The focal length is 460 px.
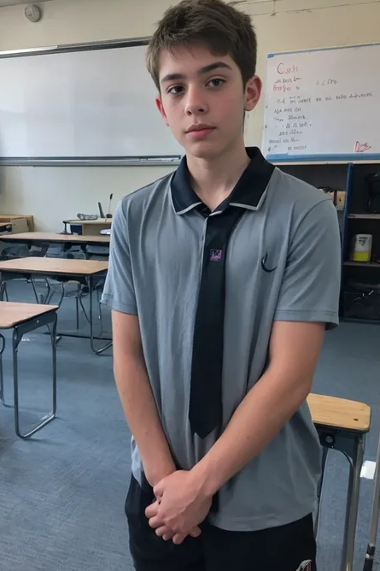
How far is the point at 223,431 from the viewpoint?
767 millimetres

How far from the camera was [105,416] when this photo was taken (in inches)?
101

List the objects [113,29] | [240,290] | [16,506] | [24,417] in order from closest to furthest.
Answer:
[240,290] < [16,506] < [24,417] < [113,29]

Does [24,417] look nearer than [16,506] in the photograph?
No

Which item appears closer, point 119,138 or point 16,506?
point 16,506

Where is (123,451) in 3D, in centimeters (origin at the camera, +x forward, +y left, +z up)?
(222, 32, -81)

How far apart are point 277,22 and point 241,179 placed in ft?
15.9

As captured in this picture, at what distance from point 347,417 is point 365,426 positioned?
0.06m

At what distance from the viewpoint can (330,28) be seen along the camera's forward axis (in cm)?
462

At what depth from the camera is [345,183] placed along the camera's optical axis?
4822mm

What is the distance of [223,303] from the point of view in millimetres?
747

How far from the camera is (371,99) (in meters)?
4.41

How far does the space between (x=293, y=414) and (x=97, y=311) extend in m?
4.07

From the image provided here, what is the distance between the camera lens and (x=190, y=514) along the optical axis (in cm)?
72

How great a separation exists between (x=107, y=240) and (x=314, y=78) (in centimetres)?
263

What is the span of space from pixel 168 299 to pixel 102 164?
5.30 meters

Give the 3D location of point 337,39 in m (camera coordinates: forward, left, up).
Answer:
(4.60, -1.48, 2.46)

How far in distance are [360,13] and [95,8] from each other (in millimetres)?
3018

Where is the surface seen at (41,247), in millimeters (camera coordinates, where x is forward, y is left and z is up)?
(4920, 1605, 410)

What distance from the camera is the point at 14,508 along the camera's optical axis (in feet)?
6.02

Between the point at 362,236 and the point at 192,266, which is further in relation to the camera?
the point at 362,236

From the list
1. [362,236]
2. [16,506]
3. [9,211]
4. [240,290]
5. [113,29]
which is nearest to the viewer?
[240,290]

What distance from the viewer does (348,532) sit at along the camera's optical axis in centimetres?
124
